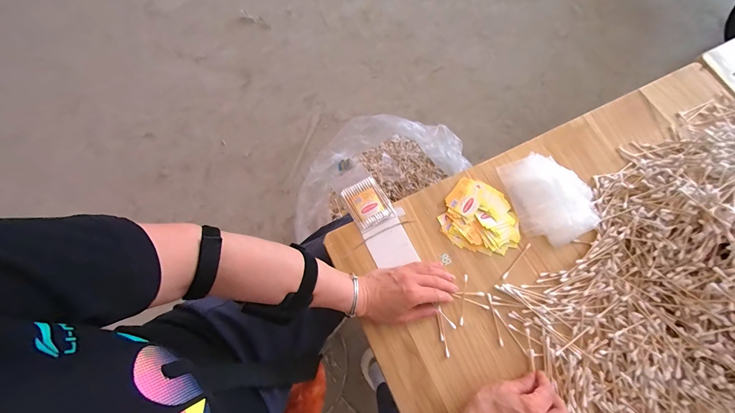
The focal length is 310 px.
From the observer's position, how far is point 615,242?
46.3cm

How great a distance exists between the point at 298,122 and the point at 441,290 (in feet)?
3.39

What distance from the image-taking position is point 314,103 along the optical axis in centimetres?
129.6

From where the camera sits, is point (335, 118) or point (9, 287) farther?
point (335, 118)

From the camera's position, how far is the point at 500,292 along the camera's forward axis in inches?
17.89

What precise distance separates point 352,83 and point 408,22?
38.1 cm

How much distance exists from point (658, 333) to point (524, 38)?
1.28 metres

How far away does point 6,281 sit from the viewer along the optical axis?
0.18 m

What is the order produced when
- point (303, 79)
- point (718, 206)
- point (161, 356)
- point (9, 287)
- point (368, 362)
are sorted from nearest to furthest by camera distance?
point (9, 287) → point (161, 356) → point (718, 206) → point (368, 362) → point (303, 79)

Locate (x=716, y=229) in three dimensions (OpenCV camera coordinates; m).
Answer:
(0.458, 0.030, 0.408)

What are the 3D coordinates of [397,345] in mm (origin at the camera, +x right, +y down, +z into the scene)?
(42, 198, 441)

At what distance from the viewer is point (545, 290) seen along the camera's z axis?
45.3cm

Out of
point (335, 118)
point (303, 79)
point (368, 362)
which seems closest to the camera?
point (368, 362)

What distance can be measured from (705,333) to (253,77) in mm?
1599

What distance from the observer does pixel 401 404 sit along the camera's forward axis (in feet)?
1.36

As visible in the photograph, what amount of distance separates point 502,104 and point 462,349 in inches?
39.87

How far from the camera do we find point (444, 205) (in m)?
0.49

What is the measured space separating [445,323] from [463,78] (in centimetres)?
108.1

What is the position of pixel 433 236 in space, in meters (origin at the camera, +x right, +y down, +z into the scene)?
(0.103, 0.046, 0.486)

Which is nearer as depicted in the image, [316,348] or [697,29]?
[316,348]

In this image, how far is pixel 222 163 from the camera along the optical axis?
1.21m

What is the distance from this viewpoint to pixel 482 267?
47.1cm

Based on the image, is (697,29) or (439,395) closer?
(439,395)
